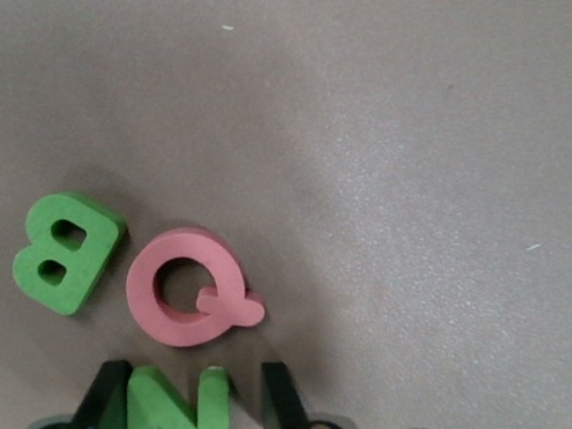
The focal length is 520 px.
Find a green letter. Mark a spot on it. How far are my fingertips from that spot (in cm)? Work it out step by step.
Where the fingertips would meet: at (195, 387), depth ≈ 16.4 cm
Green letter: at (159, 412), depth ≈ 14.8 cm
Ahead = object depth - fingertip depth = 14.8 - 16.4 = -1.6 cm
Right of the fingertips ≈ -0.9 cm
Down from the fingertips ≈ 0.1 cm
Straight-line distance = sqrt(ahead^2 + right^2 + down^2) = sqrt((-1.6)^2 + (-0.9)^2 + 0.1^2) = 1.8 cm
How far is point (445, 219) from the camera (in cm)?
14.8
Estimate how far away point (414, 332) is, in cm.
15.2
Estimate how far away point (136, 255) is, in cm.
15.2
